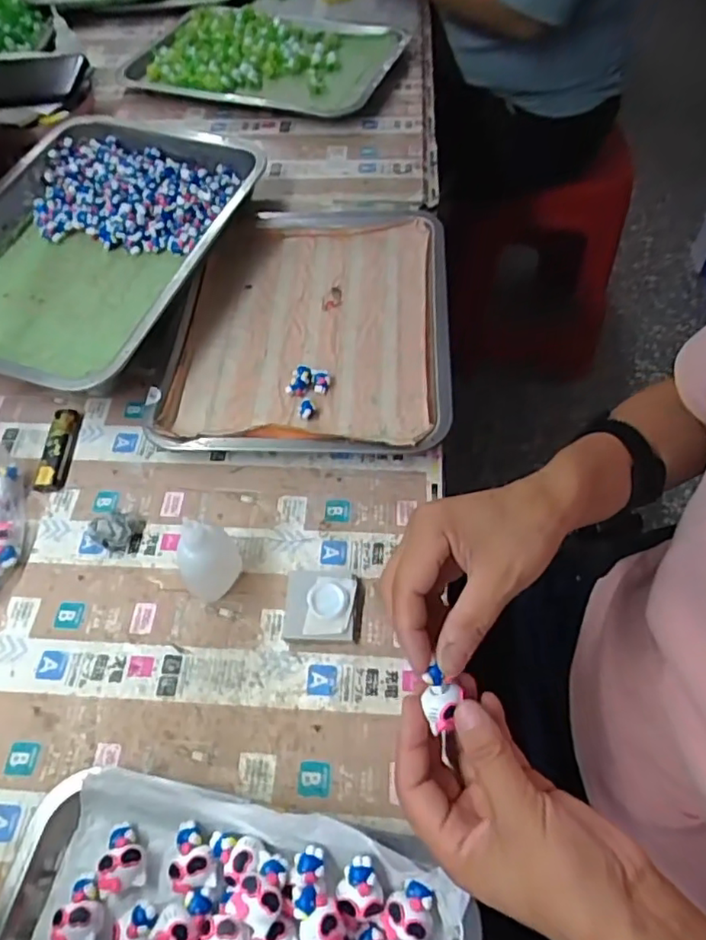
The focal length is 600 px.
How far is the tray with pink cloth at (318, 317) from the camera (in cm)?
58.4
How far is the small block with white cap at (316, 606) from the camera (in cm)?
43.5
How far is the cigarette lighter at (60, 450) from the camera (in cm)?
52.2
